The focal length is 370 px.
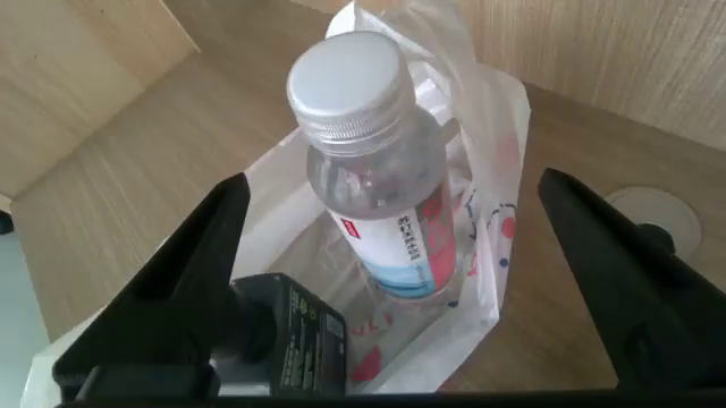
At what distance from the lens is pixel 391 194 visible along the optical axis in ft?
0.488

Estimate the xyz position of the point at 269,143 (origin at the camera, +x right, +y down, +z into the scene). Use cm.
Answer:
(-10.7, -6.8, 43.0)

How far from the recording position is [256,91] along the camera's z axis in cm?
49.7

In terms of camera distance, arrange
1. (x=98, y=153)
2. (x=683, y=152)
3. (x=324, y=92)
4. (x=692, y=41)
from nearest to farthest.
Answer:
1. (x=324, y=92)
2. (x=692, y=41)
3. (x=683, y=152)
4. (x=98, y=153)

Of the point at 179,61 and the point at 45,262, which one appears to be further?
the point at 179,61

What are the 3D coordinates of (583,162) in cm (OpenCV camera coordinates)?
(19.3, -3.4, 31.7)

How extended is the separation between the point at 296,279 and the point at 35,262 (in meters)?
0.342

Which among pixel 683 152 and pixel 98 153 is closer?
pixel 683 152

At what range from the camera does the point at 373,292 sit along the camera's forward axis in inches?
11.20

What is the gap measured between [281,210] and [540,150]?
9.43 inches

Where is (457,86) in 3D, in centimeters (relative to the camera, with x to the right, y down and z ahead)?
(5.8, -7.0, 22.2)

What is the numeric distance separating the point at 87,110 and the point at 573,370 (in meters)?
0.636

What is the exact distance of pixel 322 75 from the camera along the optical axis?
126 mm

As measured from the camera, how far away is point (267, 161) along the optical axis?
34.2 cm

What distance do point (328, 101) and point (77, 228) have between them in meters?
0.459

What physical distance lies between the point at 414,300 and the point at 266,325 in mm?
124

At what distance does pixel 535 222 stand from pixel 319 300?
0.187m

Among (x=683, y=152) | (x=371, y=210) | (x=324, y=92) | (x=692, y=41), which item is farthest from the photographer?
(x=683, y=152)

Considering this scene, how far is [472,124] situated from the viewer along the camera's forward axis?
0.225 m

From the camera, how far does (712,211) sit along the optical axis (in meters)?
0.268

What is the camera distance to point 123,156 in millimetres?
490

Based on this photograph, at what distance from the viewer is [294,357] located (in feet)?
0.589

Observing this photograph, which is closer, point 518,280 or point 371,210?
point 371,210
